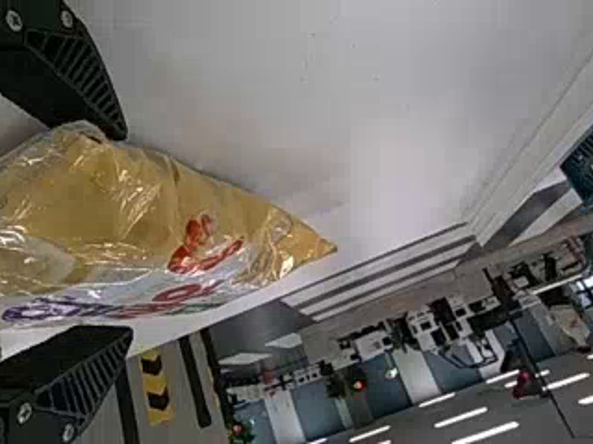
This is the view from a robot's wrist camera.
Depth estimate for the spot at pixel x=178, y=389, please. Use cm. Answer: about 236.3 cm
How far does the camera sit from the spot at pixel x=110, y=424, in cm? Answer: about 214.9 cm
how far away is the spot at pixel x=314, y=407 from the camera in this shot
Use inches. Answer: about 529.7 in
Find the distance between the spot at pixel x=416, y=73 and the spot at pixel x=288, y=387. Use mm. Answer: about 14397 mm
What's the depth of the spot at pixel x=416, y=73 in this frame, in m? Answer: about 0.248 m
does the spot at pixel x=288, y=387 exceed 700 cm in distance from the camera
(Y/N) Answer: Y
